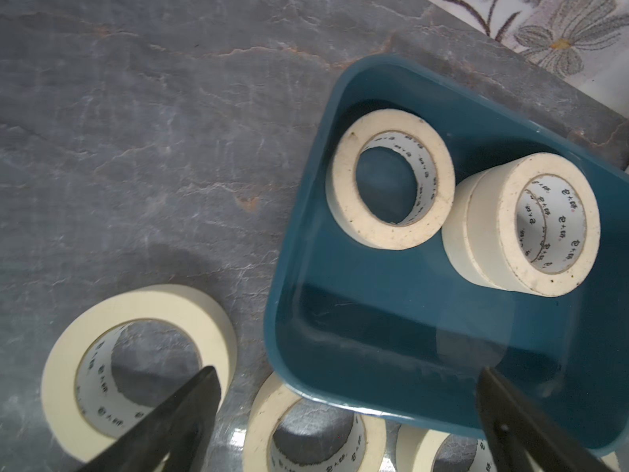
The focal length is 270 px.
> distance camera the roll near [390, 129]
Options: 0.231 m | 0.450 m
0.231 m
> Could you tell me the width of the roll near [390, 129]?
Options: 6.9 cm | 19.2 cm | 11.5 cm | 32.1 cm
11.5 cm
